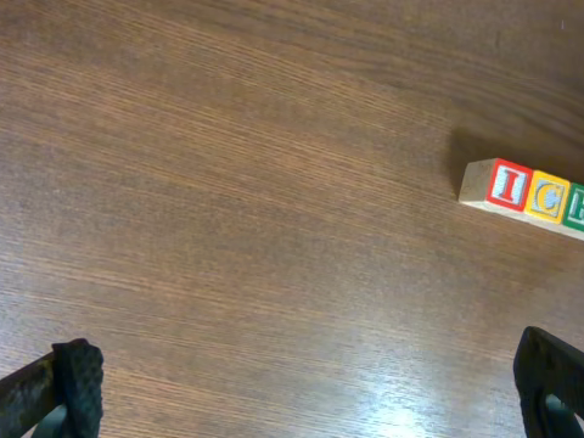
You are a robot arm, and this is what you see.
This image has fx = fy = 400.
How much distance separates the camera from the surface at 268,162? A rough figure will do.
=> 256 millimetres
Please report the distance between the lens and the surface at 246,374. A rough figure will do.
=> 258 millimetres
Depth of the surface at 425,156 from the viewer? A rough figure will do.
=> 276 millimetres
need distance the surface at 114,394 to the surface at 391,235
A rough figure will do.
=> 205 millimetres
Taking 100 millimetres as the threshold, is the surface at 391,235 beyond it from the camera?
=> Yes
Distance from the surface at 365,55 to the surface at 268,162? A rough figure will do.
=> 99 millimetres
